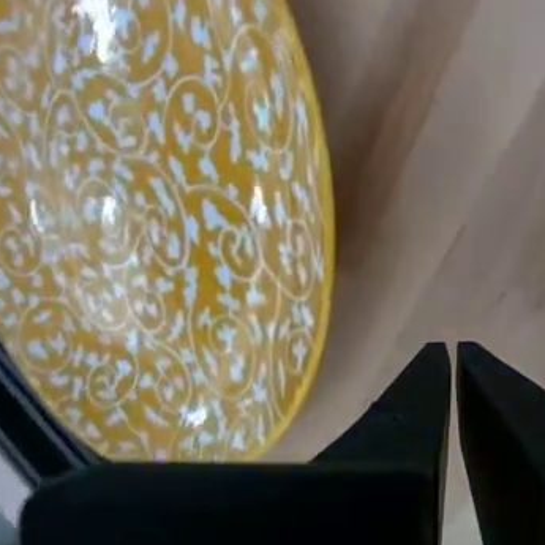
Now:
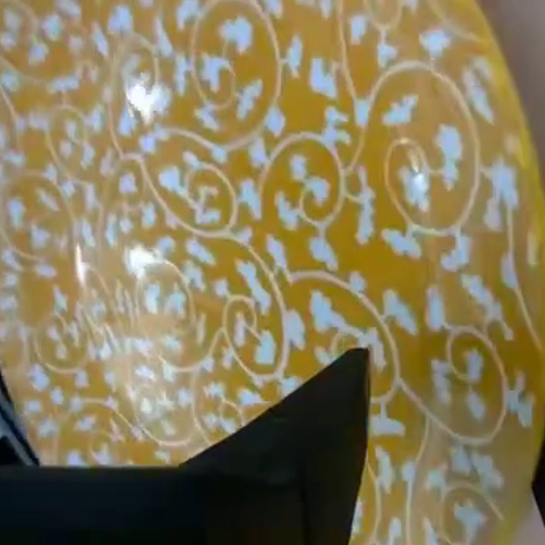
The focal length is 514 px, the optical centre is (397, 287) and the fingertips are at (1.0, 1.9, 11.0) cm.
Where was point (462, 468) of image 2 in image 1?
[296, 319]
